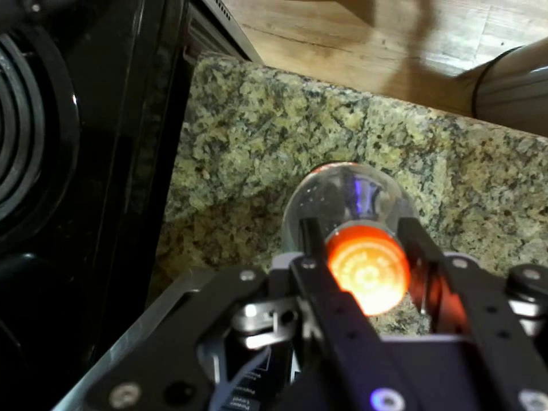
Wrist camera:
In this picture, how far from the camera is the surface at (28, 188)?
346 millimetres.
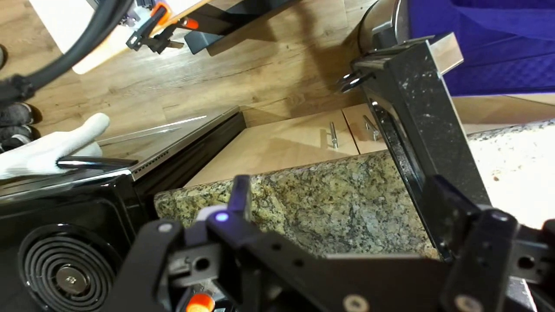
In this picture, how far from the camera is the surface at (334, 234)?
584 millimetres.
